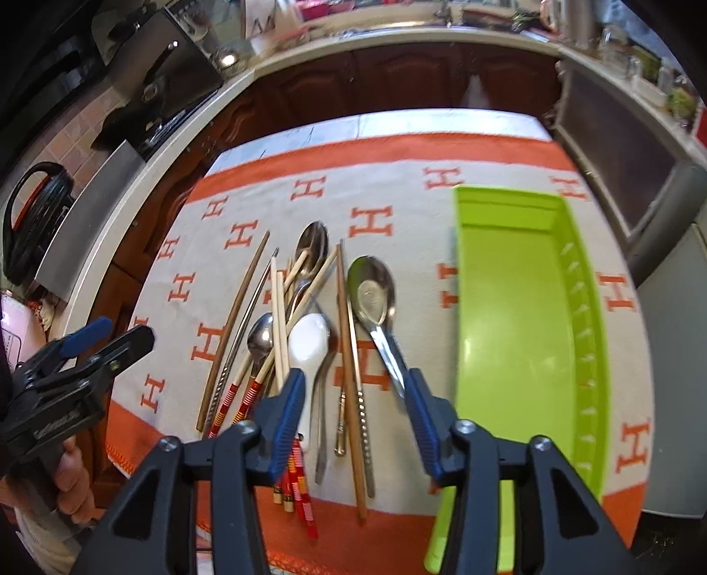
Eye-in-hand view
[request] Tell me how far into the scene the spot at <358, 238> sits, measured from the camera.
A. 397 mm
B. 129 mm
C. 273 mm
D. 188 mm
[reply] C
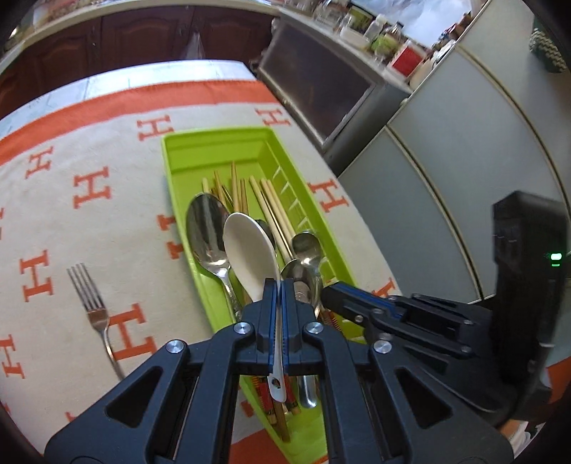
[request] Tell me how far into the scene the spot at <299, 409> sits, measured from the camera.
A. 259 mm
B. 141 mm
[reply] B
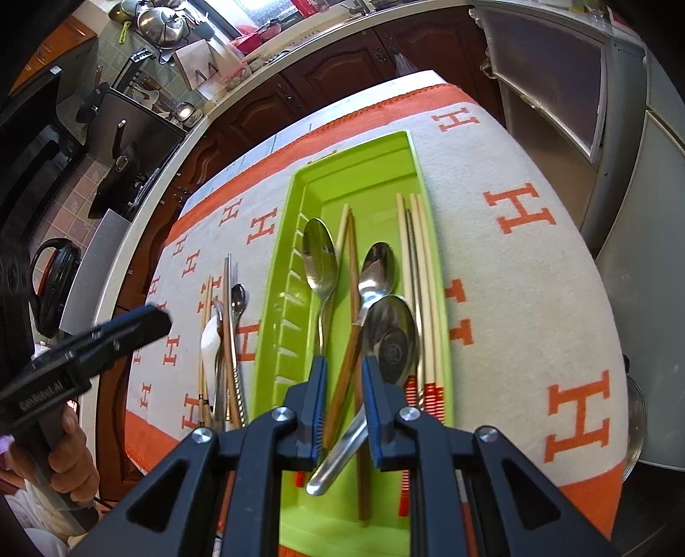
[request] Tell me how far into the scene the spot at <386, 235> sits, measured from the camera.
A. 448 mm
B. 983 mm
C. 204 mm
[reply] C
